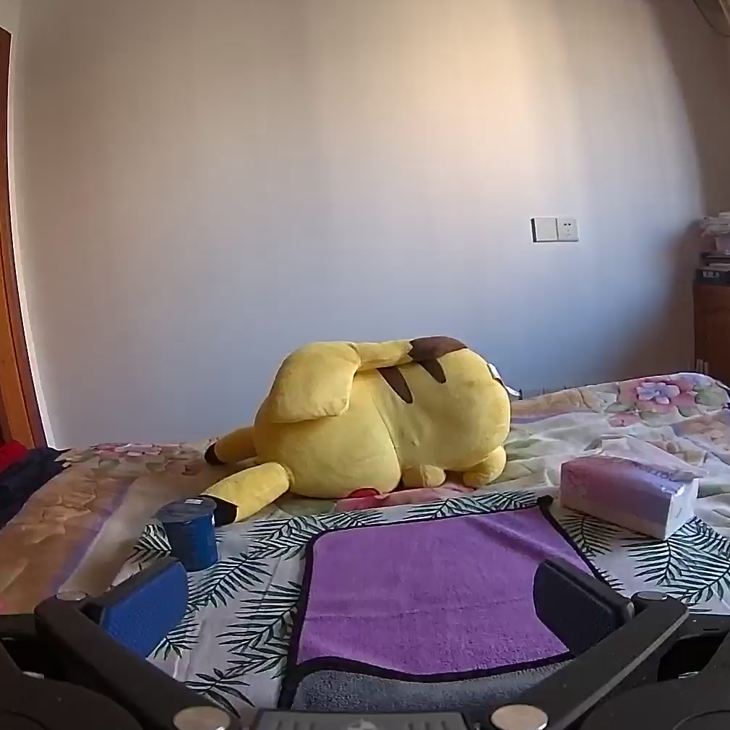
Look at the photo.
Check the length of the small blue cup. Roughly is fine.
Answer:
82 mm
How far into the scene is the small blue cup, counting from the camera? Roughly is fine.
Answer:
557 mm
Now determine: the purple towel or the bed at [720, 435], which is farther from the camera?
Answer:
The bed
How far from the camera would you say the leaf-print cloth is? Roughly is fine.
Answer:
534 mm
Distance between the big yellow plush toy at [380, 417] and the purple towel at [431, 587] please
Roughly is fine.
Answer:
336 mm
